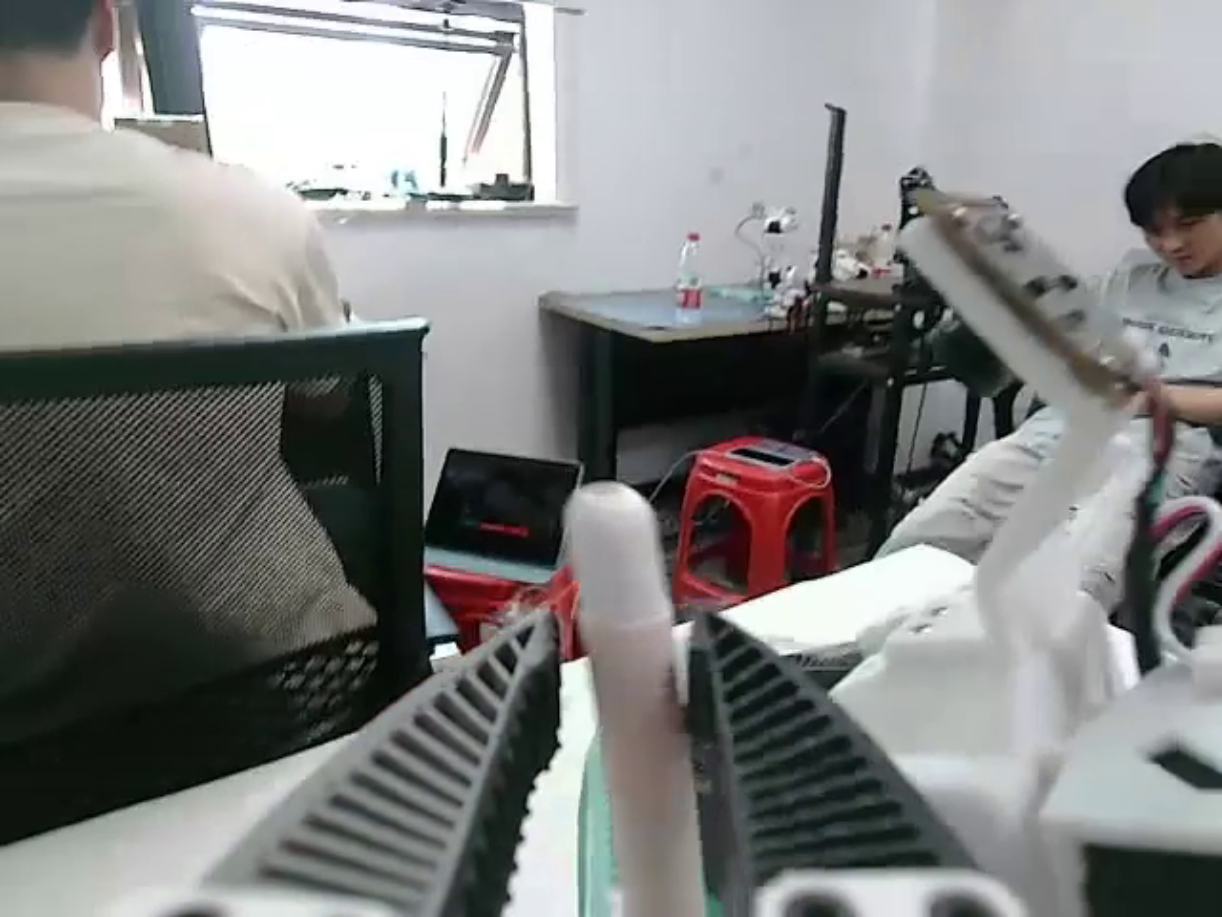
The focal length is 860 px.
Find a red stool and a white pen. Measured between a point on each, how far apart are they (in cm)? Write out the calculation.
Red stool: at (762, 501), depth ≈ 198.5 cm
White pen: at (625, 652), depth ≈ 12.8 cm
Offset in the image plane ≈ 34.9 cm
Depth offset = 198.5 − 12.8 = 185.7 cm
Straight-line distance = √(offset in the image plane² + depth offset²) = √(34.9² + 185.7²) = 189.0 cm
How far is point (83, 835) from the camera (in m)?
0.453
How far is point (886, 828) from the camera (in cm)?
8.6
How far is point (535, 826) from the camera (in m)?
0.462
